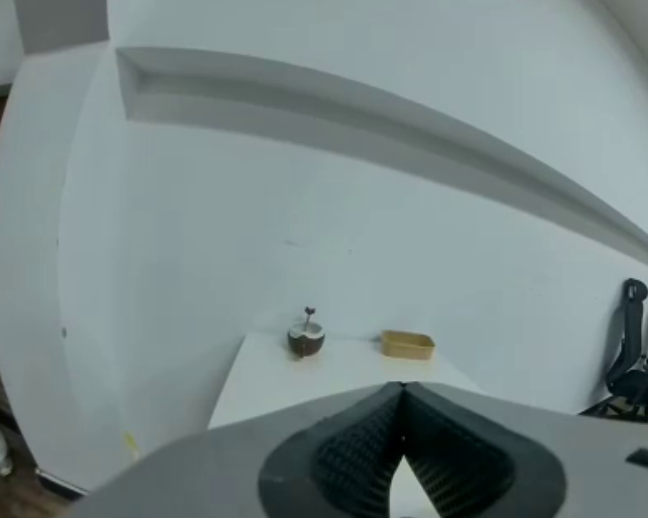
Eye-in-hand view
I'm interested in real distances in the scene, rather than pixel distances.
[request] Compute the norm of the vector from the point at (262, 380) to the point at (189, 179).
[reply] 605 millimeters
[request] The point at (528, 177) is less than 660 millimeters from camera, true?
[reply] nope
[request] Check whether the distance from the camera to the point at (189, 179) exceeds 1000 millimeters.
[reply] nope
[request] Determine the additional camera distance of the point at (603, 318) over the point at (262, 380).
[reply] 453 millimeters
